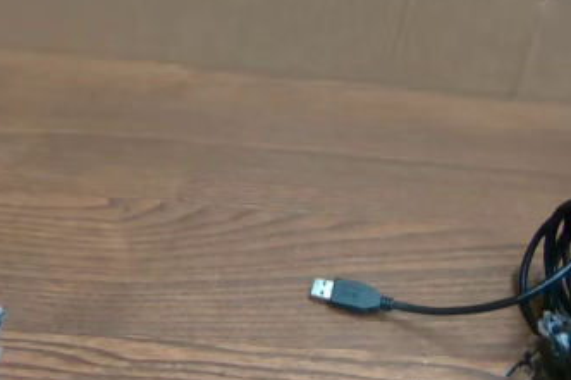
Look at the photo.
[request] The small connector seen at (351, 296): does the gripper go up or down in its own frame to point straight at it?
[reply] down
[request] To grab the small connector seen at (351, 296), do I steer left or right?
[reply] right
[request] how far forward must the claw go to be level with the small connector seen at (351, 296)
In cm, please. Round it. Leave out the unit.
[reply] 19
